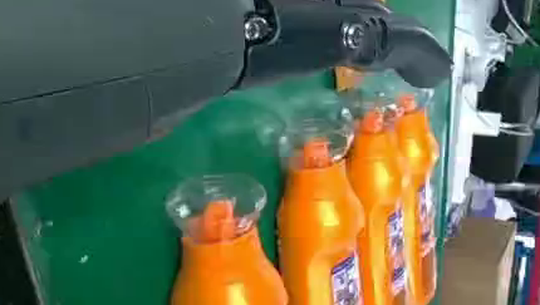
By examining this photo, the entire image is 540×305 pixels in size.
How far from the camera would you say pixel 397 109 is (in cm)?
55.4

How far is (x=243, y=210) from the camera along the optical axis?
13.57 inches

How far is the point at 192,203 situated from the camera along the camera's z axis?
0.34 metres

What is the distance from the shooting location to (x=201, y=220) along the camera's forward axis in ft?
1.09

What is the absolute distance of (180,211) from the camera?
33.9 cm

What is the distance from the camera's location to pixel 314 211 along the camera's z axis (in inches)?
16.58

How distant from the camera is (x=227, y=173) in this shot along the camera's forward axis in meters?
0.40

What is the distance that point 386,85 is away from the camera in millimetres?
611

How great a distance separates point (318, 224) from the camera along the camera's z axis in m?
0.42
